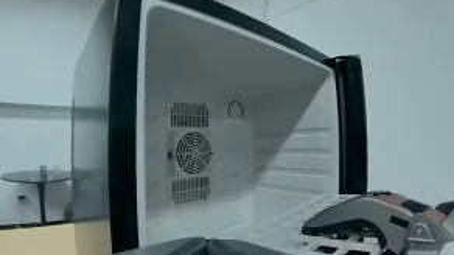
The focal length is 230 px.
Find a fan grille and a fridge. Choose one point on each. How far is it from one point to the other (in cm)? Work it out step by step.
Fan grille: pixel (193, 151), depth ≈ 44.4 cm
Fridge: pixel (210, 126), depth ≈ 48.8 cm
Difference in the image plane ≈ 5.8 cm
Depth difference = 48.8 - 44.4 = 4.4 cm
Distance = √(difference in the image plane² + depth difference²) = √(5.8² + 4.4²) = 7.3 cm
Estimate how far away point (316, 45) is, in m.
1.632
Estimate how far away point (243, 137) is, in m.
0.539
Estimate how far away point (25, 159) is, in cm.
230.0
